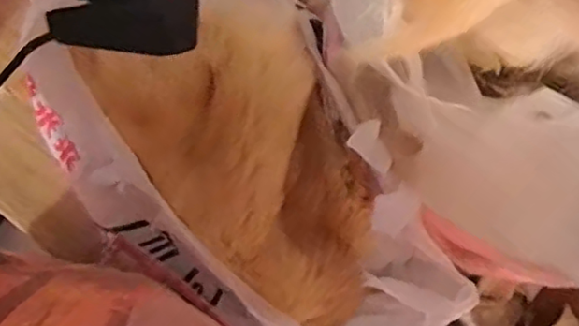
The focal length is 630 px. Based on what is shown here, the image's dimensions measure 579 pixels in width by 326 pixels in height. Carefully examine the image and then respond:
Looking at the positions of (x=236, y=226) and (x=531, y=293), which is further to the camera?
(x=531, y=293)

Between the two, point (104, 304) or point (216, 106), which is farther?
point (216, 106)

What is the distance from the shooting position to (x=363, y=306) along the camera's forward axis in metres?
0.456

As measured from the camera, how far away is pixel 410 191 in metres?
0.389

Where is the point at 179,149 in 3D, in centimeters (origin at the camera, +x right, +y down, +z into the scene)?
(-6.6, -0.8, 37.4)

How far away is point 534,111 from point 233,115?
159mm

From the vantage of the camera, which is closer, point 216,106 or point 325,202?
point 216,106

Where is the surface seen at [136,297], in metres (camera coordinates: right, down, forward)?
(-0.081, 0.071, 0.332)

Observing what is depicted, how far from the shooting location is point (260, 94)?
0.350 metres

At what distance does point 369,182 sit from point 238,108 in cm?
10.6

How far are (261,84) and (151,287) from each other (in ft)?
0.420

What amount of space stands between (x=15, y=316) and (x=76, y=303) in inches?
1.21

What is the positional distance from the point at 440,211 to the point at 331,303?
0.090 metres

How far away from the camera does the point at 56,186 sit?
0.504m

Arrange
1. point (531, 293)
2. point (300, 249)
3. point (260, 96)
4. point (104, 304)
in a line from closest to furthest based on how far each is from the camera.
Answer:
1. point (104, 304)
2. point (260, 96)
3. point (300, 249)
4. point (531, 293)

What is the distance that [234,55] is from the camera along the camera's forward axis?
0.349 m

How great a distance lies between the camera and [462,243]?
419 millimetres

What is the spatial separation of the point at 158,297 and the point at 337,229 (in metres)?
0.129

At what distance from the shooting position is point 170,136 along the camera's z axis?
1.228 ft

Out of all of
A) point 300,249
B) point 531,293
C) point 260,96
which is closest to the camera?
point 260,96

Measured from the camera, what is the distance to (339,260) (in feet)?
1.351

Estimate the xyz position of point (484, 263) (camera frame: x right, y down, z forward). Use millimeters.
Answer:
(135, 70, 440)

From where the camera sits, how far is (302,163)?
1.298 ft
